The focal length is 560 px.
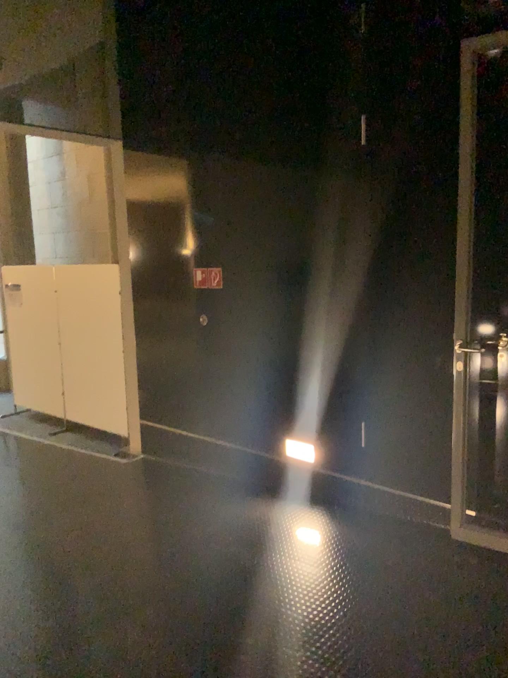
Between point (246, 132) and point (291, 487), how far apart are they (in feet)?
8.17

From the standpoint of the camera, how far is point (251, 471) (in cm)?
424

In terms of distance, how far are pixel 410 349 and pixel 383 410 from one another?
0.44m

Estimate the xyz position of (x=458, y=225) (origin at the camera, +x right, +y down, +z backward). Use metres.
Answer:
(1.01, -0.52, -2.79)

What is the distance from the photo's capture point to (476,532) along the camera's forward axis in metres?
3.01

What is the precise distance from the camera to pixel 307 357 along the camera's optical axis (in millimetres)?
3807

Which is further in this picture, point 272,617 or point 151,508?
point 151,508

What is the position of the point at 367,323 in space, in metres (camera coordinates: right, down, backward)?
(0.70, -0.05, -3.46)

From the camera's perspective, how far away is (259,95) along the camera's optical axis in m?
3.80

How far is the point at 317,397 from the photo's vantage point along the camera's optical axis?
12.4ft

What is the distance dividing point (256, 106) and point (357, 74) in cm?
76

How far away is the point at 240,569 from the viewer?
302 centimetres

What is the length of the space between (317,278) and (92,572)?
7.13 feet

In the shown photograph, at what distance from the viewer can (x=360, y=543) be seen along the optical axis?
10.5 ft

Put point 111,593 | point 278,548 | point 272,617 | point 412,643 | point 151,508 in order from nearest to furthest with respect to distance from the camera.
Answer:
1. point 412,643
2. point 272,617
3. point 111,593
4. point 278,548
5. point 151,508

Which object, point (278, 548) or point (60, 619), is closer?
point (60, 619)

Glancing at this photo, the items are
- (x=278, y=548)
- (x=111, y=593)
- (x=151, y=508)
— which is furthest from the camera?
(x=151, y=508)

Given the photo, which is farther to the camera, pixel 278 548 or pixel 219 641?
pixel 278 548

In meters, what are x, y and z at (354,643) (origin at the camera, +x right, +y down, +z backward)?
(0.42, 1.29, -2.34)

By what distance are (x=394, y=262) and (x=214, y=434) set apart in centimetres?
207

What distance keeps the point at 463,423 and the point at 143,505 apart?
2234 mm

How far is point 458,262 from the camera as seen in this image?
9.16 feet

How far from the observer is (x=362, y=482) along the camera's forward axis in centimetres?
364
